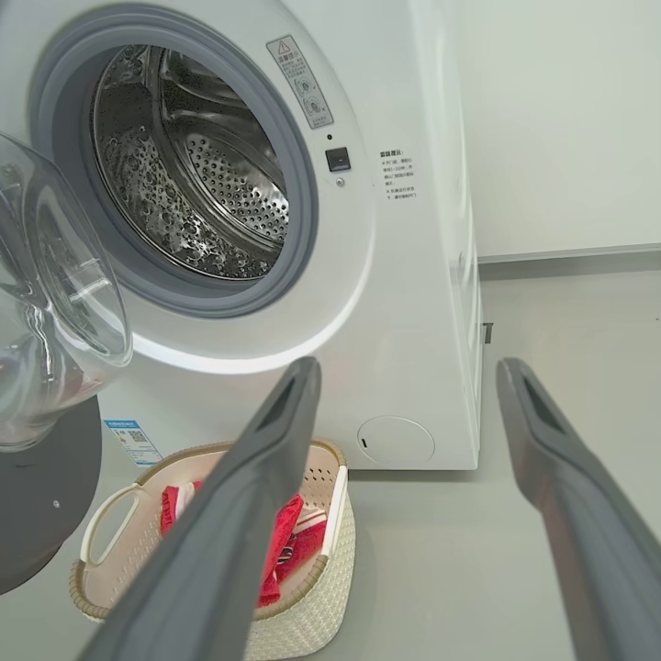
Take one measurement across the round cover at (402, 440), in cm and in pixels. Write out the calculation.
True size ≈ 9.5 cm
Edge pixels: (360, 440), (433, 440)
Size in pixels = 433 − 360 = 73 px
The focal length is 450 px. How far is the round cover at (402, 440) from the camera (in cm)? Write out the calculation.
Distance = focal length × true size / size in pixels = 450 × 9.5 / 73 = 58.6 cm
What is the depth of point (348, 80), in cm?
35.6
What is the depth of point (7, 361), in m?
0.252
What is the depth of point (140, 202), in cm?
50.2
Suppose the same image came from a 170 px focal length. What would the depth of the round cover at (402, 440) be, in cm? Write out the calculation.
Distance = focal length × true size / size in pixels = 170 × 9.5 / 73 = 22.1 cm
